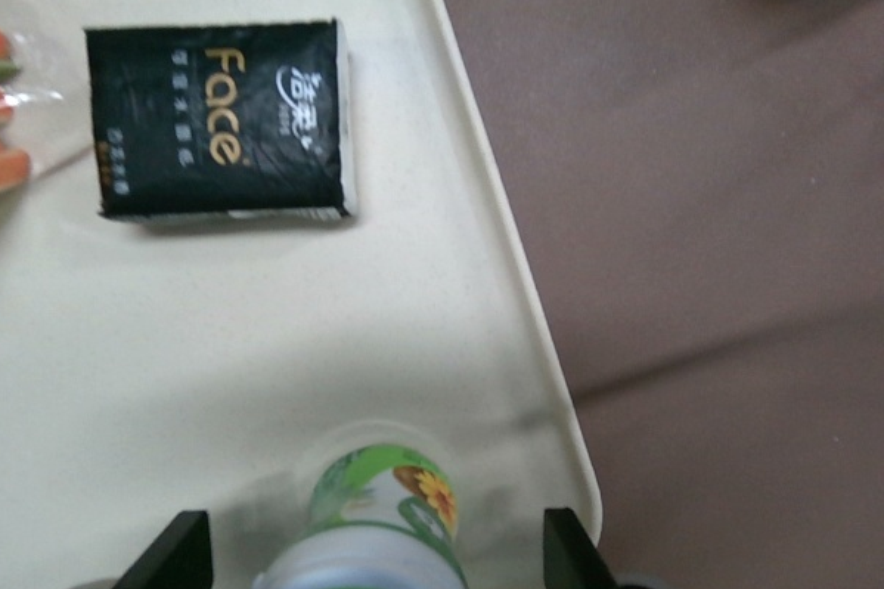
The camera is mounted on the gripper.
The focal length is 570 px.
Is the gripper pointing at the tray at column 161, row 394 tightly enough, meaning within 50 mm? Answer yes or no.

No

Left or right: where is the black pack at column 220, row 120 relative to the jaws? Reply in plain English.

Should be left.

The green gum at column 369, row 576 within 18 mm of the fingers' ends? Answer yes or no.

No

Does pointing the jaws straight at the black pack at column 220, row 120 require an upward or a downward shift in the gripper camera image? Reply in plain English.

It's up.

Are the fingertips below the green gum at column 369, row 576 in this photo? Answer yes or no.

No.

